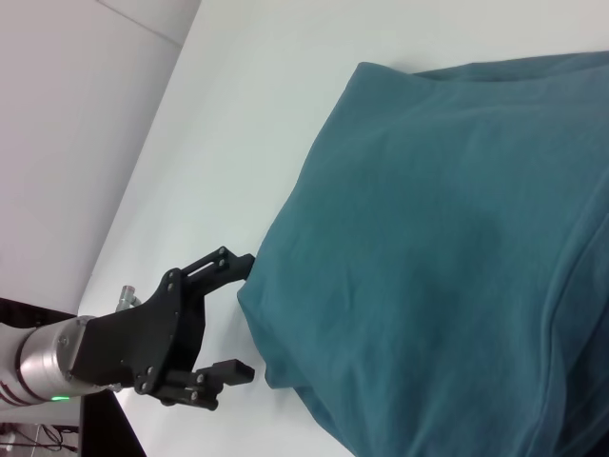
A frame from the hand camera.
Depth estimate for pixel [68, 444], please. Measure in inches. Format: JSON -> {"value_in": 71.6}
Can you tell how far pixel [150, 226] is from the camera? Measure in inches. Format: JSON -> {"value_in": 26.0}
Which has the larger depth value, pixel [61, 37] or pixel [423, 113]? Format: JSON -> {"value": "pixel [61, 37]"}
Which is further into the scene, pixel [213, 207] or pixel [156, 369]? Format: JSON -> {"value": "pixel [213, 207]"}
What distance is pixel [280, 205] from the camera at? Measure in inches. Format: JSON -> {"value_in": 17.9}
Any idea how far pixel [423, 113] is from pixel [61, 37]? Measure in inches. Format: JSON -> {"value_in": 23.3}
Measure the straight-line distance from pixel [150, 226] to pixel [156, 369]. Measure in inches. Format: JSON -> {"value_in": 13.7}
